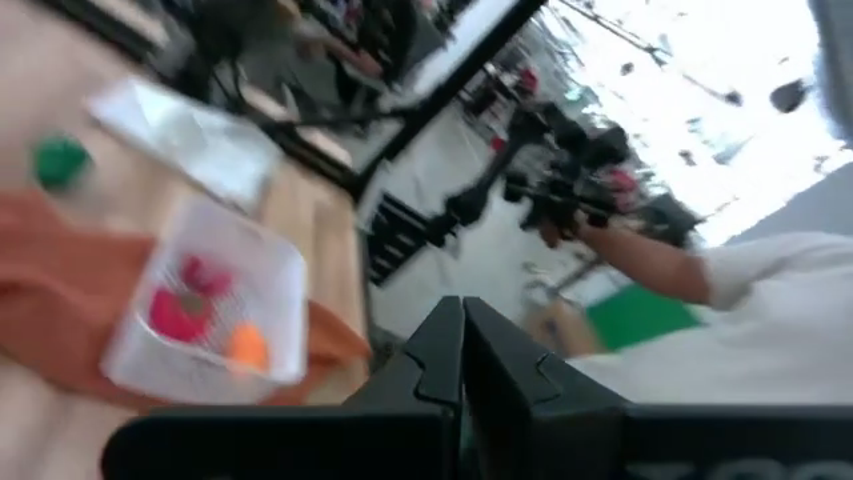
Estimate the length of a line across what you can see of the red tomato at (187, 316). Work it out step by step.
Actual span ~ 5.3 cm
Endpoints: (151, 310), (210, 321)
Span in the image = sqrt((210 - 151)**2 + (321 - 310)**2) = 60 px
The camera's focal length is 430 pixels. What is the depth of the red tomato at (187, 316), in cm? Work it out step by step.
Distance = focal length * actual span / span in the image = 430 * 5.3 / 60 = 38.0 cm
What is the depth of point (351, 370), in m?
0.588
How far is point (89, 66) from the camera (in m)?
0.606
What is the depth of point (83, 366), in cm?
35.3
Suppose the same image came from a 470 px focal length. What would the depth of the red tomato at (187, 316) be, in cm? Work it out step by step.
Distance = focal length * actual span / span in the image = 470 * 5.3 / 60 = 41.5 cm
